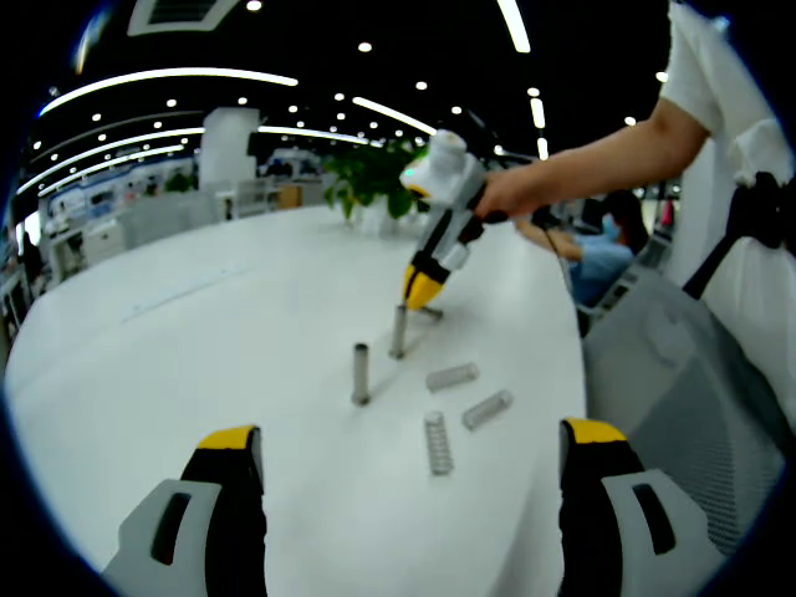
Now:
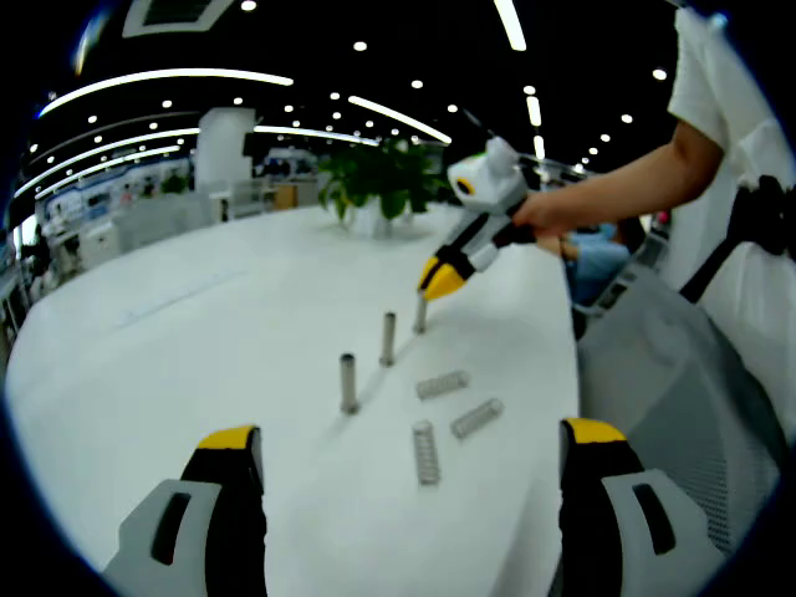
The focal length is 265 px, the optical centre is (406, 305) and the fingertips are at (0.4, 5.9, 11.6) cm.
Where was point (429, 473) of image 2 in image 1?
[441, 463]
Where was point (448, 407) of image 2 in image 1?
[458, 398]
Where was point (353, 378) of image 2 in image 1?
[366, 369]
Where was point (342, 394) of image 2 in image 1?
[354, 385]
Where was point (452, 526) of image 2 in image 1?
[463, 517]
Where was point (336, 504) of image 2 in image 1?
[346, 496]
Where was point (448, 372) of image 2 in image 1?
[458, 365]
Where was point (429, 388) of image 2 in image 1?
[439, 380]
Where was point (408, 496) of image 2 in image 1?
[419, 487]
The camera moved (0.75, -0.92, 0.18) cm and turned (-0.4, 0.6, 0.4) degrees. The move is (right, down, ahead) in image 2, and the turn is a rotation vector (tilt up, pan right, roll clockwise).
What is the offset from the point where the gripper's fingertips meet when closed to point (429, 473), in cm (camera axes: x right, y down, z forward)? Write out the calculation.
Match in image 1: (441, 463)
Lens distortion: too large to triangulate
Depth ≈ 16.4 cm
Right of the camera ≈ 1.7 cm
Down from the camera ≈ 12.2 cm
Offset = (right, down, depth) - fingertips = (1.7, 12.2, 16.4) - (0.4, 5.9, 11.6) = (1.3, 6.3, 4.8) cm
Is that point where the fingertips would close? no
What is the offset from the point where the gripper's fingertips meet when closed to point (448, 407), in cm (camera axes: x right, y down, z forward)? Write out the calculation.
Match in image 1: (458, 398)
Lens distortion: small
Corrected for the turn = (458, 398) rotated by (0.4, -0.6, -0.4) degrees = (456, 395)
Parallax in y = 395 - 407 = -12 px
Pixels from centre = 395 - 305 = 90 px
Depth = (focal length × move down - pixels from centre × move ahead) / parallax = (265 × (-0.92) - 90 × 0.18) / (-12) = (-243.8 - 16.2) / (-12) = -260 / (-12) = 21.7 cm
Right of the camera ≈ 3.7 cm
Down from the camera ≈ 8.9 cm
Offset = (right, down, depth) - fingertips = (3.7, 8.9, 21.7) - (0.4, 5.9, 11.6) = (3.3, 3.0, 10.1) cm
Is that point where the fingertips would close? no
